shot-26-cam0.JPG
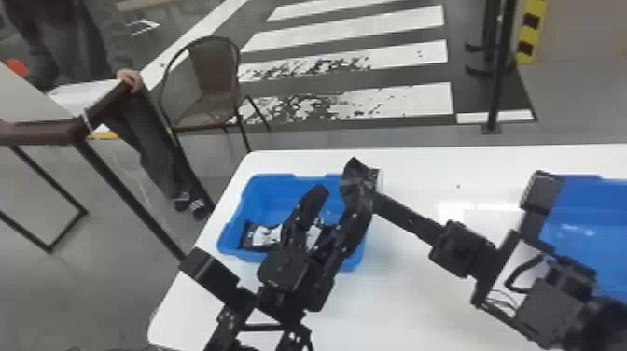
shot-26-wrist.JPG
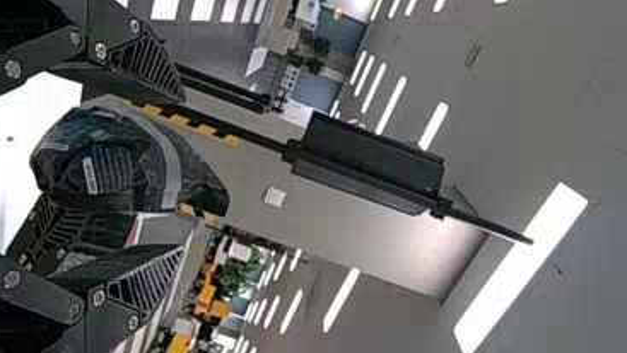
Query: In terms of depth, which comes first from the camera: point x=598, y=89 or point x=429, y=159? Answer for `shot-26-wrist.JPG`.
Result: Pretty sure it's point x=429, y=159.
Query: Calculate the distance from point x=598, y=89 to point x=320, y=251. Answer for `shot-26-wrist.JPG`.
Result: Approximately 1.98 metres.
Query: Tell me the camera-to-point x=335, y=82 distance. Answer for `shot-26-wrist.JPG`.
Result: The camera is 10.41 metres from point x=335, y=82.
